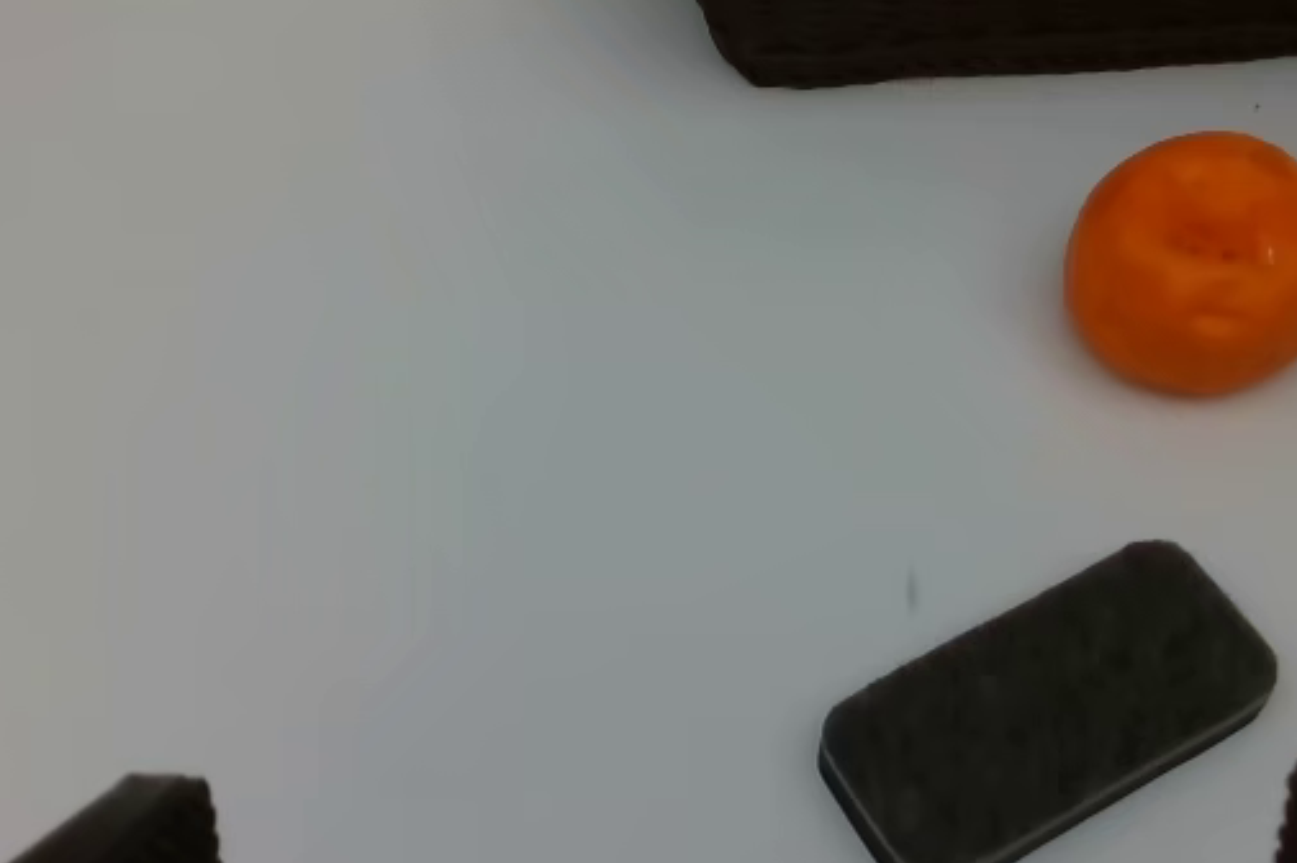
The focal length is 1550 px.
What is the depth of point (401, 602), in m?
0.41
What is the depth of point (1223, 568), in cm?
42.0
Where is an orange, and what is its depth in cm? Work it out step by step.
Location: (1205, 260)
Opposite edges: (1205, 134), (1205, 394)
Size in pixels = 394 - 134 = 260 px
Actual size: about 7.3 cm
Distance from the camera = focal length * actual size / size in pixels = 1550 * 7.3 / 260 = 43.5 cm
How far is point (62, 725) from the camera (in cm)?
39.4
